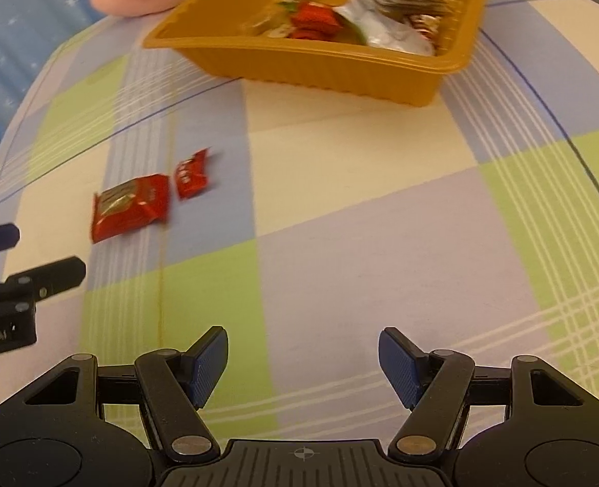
Operator: Say whether the surface at (x=128, y=399) is located less than 38 millimetres from the camera that shot this.
Robot: No
Operator: Which is at less depth: the surface at (x=76, y=49) or the surface at (x=4, y=363)?
Robot: The surface at (x=4, y=363)
Operator: Is the surface at (x=377, y=323) further away from the camera than the surface at (x=409, y=37)?
Robot: No
Operator: Does the surface at (x=474, y=277) sit beyond the 400 millimetres mark from the camera?
Robot: No
